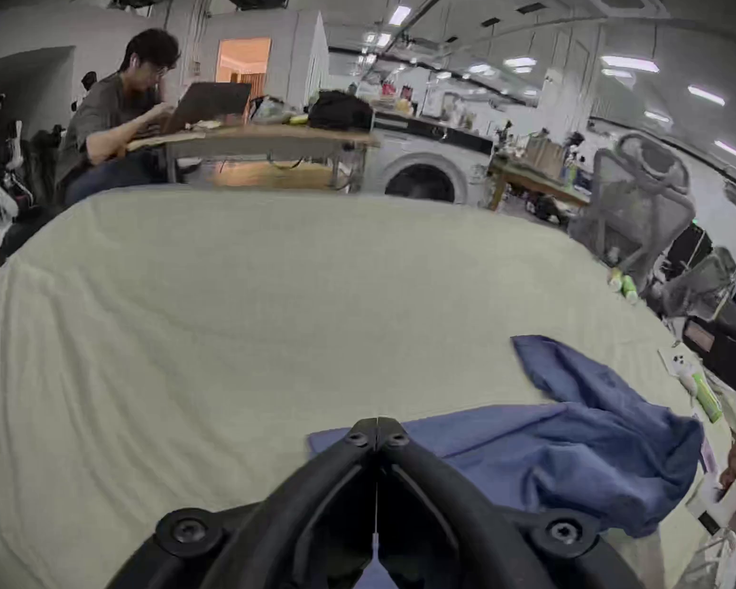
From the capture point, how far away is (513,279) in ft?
1.67

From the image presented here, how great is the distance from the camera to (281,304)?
13.20 inches

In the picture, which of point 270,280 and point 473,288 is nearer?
point 270,280

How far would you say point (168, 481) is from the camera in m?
0.14

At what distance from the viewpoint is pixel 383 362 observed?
288 millimetres

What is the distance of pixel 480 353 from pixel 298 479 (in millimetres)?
307

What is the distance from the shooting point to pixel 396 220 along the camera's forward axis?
0.65m

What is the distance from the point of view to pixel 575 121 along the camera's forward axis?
13.103ft

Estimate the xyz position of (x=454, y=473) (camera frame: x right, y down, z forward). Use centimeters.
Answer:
(2.5, 5.3, 6.5)

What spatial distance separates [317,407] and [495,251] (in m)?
0.56

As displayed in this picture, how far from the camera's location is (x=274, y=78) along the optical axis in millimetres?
3980

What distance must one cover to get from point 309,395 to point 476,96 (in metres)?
8.19

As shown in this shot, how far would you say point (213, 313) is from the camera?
0.30m

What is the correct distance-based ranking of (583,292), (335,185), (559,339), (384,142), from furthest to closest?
1. (335,185)
2. (384,142)
3. (583,292)
4. (559,339)

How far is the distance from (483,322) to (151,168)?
4.275 ft

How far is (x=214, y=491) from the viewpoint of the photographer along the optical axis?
15.1 cm

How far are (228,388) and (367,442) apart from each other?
199 millimetres

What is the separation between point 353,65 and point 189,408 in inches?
293.71

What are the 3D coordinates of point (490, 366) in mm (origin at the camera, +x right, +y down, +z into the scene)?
(153, 90, 306)

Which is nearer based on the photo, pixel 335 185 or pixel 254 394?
pixel 254 394

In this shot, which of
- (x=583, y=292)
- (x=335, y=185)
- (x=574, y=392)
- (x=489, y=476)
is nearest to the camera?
(x=489, y=476)

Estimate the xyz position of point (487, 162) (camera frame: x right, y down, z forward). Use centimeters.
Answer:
(55.9, -62.6, 109.7)

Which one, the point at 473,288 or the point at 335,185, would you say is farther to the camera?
the point at 335,185
